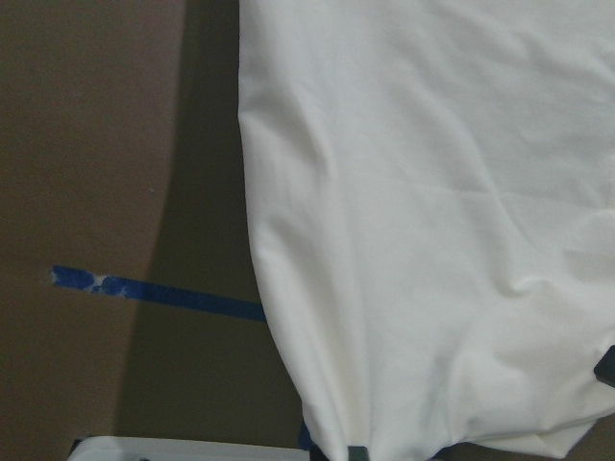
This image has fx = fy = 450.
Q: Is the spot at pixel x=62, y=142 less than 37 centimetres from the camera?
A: Yes.
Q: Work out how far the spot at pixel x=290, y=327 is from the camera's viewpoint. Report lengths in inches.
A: Roughly 6.7 inches.
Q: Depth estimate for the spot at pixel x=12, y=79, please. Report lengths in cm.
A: Depth: 20.9 centimetres.
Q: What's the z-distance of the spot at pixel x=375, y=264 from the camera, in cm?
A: About 24.2 centimetres from the camera.
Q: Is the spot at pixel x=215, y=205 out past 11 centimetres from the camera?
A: Yes.
